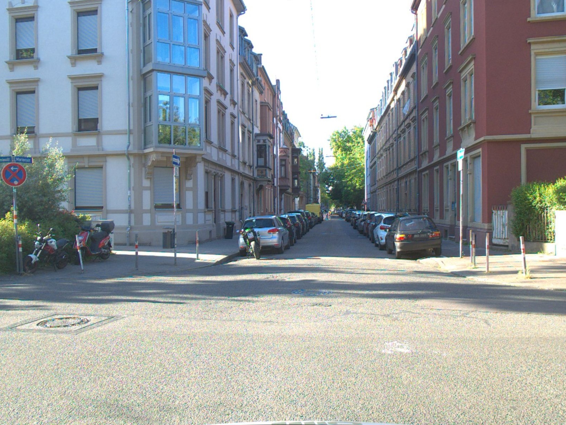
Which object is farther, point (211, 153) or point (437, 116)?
point (437, 116)

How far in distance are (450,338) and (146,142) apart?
2040cm

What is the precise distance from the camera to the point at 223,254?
72.3ft

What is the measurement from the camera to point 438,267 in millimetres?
17155

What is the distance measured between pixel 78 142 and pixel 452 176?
58.1 feet

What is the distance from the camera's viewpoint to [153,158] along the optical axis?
80.3ft

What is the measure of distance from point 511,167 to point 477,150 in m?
1.98

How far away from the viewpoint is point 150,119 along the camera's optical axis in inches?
969

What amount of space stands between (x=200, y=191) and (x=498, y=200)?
13.3 meters

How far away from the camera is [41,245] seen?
49.8 feet

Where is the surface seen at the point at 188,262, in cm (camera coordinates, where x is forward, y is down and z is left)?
(1908, 158, 317)

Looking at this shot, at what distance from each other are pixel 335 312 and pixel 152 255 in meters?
13.7

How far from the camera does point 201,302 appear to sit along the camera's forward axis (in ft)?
32.8

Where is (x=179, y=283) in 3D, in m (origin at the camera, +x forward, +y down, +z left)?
(13.50, 1.58, 2.45)

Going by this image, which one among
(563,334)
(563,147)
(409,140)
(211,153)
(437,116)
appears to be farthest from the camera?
(409,140)

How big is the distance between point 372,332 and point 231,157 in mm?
28590

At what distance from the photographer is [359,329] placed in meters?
7.41

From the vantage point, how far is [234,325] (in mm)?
7872

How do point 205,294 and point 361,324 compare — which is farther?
point 205,294

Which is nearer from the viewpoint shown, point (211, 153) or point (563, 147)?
point (563, 147)

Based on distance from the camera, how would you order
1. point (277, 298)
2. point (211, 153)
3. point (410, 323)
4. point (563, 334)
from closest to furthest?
point (563, 334), point (410, 323), point (277, 298), point (211, 153)

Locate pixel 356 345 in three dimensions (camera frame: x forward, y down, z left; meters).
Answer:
(6.61, 1.46, -0.85)

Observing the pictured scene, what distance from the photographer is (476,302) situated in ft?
31.3
